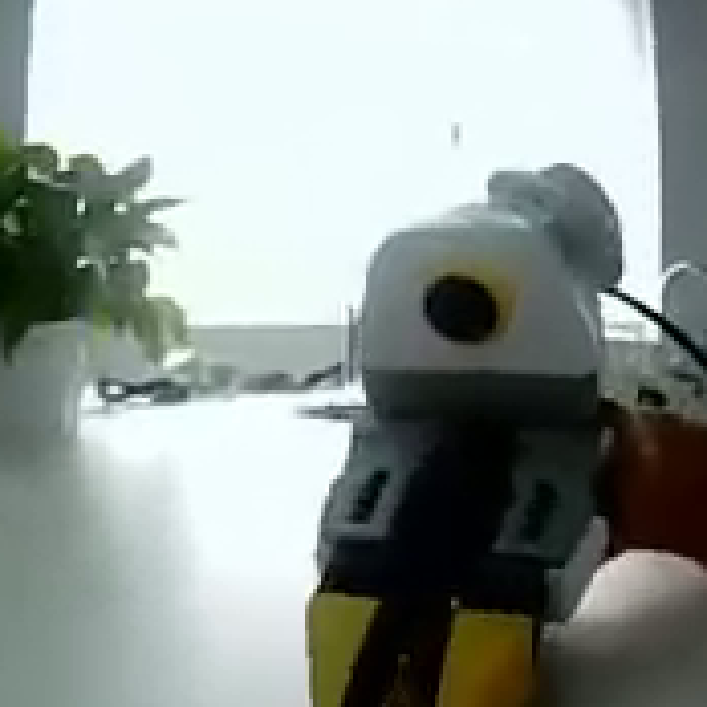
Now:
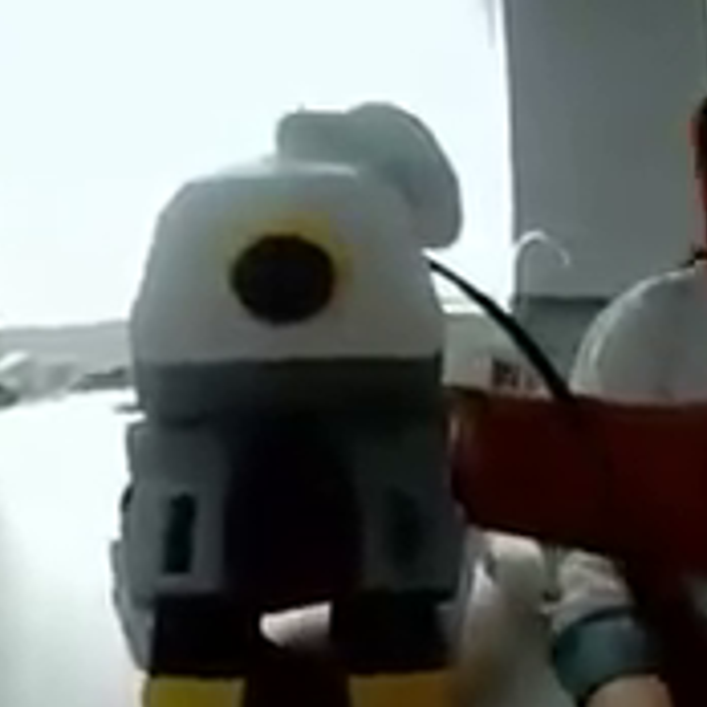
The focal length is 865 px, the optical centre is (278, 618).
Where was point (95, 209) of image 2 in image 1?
[253, 214]
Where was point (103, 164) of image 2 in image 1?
[262, 170]
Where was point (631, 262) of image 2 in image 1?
out of view
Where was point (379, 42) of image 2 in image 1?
[534, 65]
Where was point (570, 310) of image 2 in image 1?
out of view
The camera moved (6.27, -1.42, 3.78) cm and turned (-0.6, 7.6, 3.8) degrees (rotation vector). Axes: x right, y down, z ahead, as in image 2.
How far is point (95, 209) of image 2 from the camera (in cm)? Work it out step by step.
Match in image 1: (253, 214)
Lens distortion: too large to triangulate
Depth by eye ≈ 209.3 cm
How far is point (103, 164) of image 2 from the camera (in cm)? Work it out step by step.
Match in image 1: (262, 170)
Lens distortion: too large to triangulate
Depth by eye ≈ 205.2 cm
